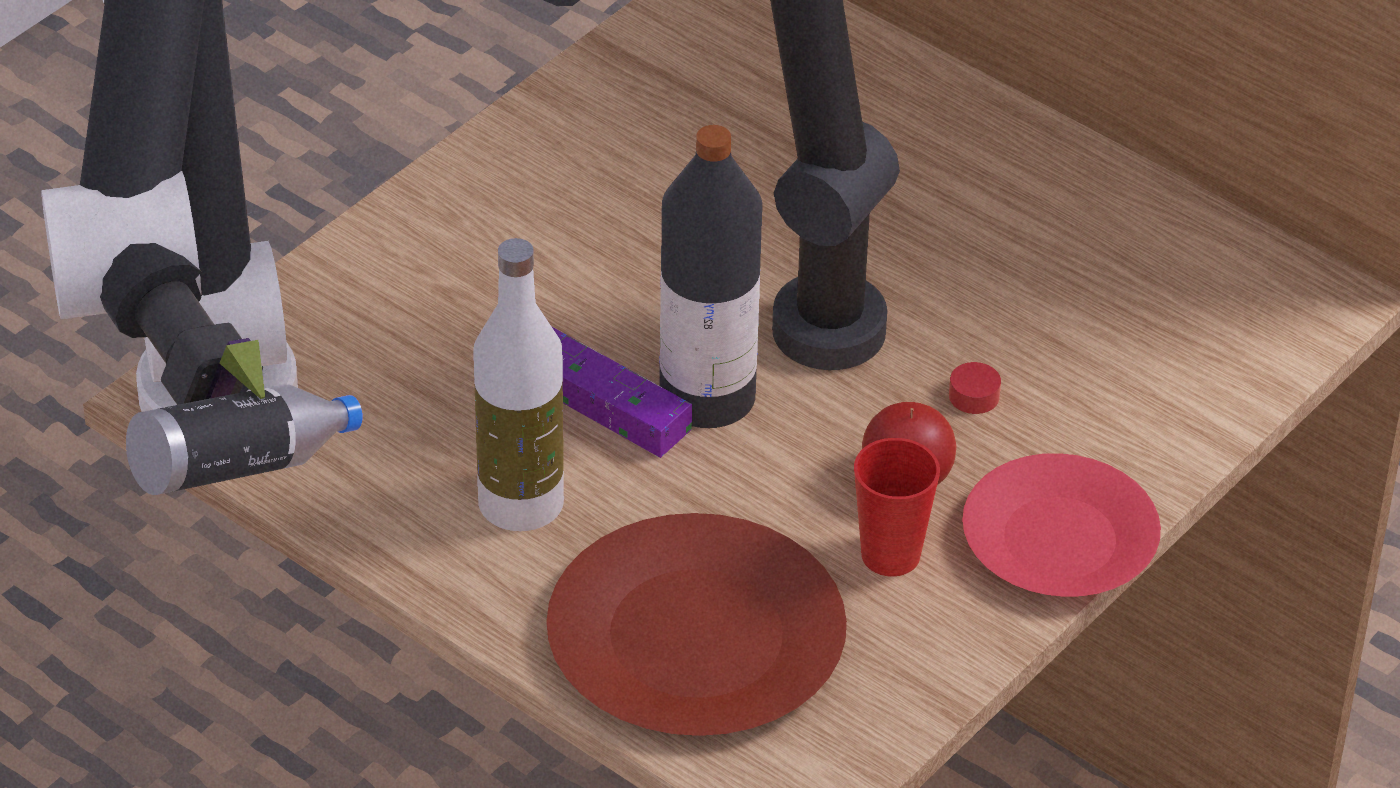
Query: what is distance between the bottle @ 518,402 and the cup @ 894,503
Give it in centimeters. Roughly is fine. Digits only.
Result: 33
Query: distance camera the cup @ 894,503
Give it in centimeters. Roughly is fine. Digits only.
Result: 349
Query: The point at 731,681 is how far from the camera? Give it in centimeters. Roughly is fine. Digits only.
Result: 347
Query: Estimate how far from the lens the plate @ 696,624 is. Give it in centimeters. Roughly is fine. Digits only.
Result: 352
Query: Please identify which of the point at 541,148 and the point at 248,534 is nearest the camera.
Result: point at 541,148
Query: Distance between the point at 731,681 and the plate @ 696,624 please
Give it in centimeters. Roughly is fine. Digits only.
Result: 7
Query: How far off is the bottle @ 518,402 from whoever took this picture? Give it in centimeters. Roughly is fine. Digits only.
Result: 349
